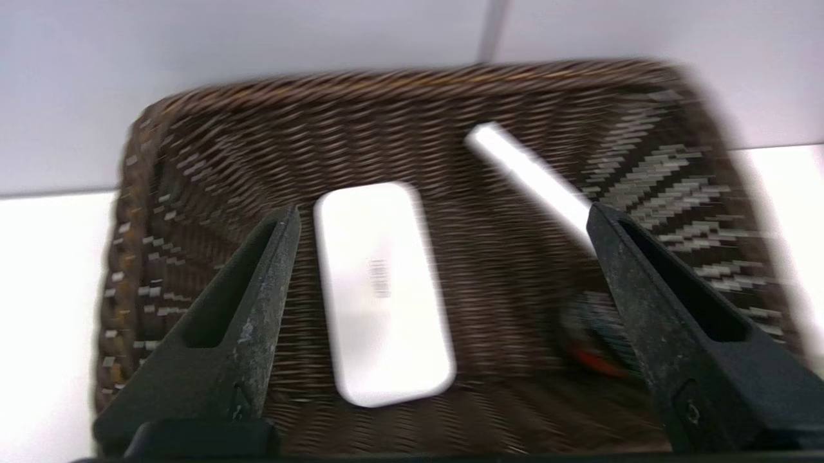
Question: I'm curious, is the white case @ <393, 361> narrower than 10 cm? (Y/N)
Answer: Y

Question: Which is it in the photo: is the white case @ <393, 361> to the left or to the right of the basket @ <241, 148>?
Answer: right

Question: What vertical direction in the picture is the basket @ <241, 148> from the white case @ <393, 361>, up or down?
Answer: up

